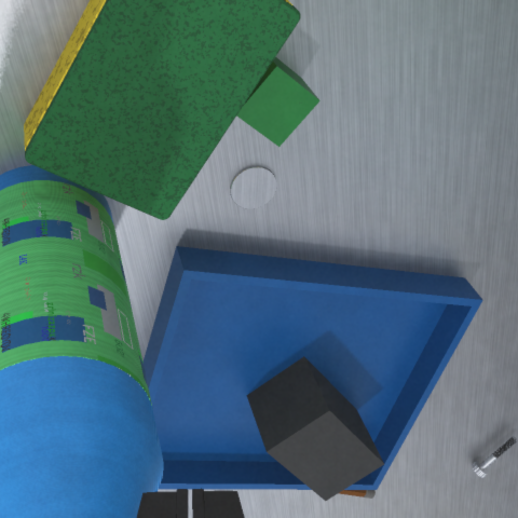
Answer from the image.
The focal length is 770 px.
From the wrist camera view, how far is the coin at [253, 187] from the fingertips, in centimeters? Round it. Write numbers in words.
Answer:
twenty-six centimetres
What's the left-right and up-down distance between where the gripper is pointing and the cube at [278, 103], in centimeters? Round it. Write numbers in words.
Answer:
four centimetres to the right, then two centimetres up
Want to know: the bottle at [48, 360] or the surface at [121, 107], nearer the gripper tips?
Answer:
the bottle at [48, 360]
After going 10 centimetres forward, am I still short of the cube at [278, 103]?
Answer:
yes
